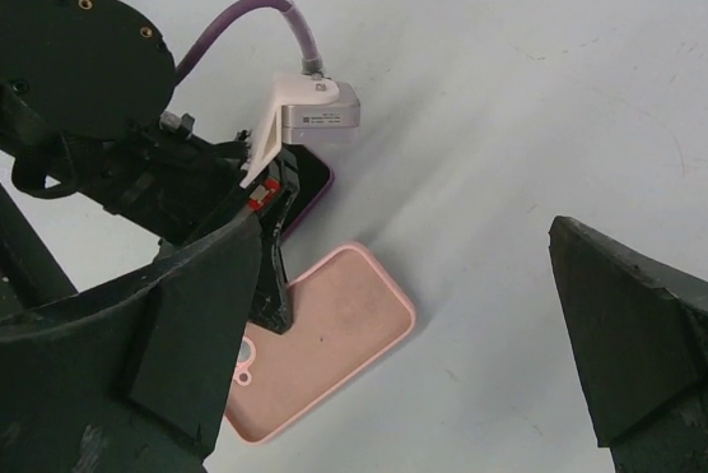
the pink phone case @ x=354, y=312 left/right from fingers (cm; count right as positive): -3.9
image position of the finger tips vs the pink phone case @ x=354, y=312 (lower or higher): higher
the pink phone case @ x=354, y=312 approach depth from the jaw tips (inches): 2.6
